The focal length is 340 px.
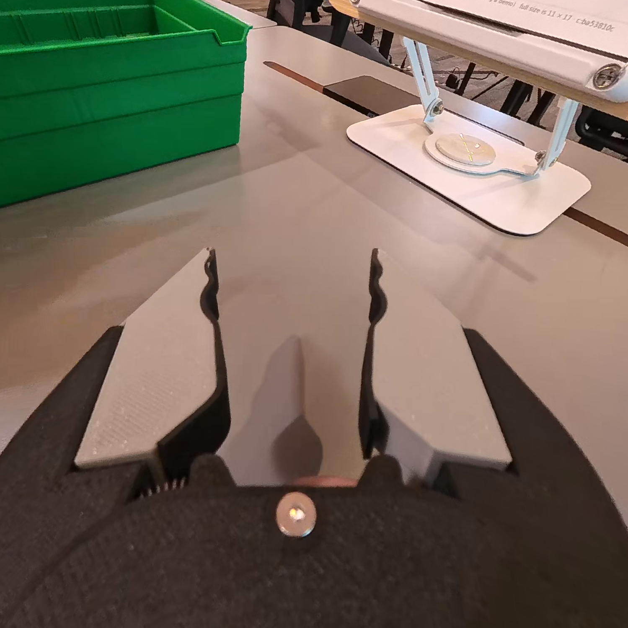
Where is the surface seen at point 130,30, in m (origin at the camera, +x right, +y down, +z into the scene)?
(-0.210, -0.326, 0.345)

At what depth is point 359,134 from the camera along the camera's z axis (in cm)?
36.7

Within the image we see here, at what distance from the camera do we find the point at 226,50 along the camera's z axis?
0.251 m

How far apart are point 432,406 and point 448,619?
3.5 centimetres

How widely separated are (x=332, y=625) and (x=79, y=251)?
0.259 m

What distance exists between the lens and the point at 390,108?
42.6 centimetres

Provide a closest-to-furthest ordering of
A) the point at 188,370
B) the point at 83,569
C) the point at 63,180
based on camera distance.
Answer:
the point at 83,569, the point at 188,370, the point at 63,180

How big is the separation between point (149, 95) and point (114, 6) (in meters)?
0.206

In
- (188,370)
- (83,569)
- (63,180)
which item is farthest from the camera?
(63,180)

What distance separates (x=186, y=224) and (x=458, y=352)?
229 mm

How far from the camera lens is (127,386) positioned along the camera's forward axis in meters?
0.073

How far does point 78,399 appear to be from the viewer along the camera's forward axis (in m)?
0.070

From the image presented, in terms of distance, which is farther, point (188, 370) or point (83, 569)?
point (188, 370)

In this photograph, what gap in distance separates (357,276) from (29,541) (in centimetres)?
21.4

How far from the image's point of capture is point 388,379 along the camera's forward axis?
7.9 cm

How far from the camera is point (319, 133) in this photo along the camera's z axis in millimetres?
365

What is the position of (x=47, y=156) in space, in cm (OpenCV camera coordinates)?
(-19.7, -11.8, 22.9)

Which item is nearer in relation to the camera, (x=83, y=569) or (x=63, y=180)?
(x=83, y=569)

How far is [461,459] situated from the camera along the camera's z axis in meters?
0.066

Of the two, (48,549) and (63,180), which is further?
(63,180)

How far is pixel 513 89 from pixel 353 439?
2.579m

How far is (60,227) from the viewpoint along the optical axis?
0.235 meters

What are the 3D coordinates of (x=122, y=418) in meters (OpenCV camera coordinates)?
(-0.038, 0.020, 0.067)
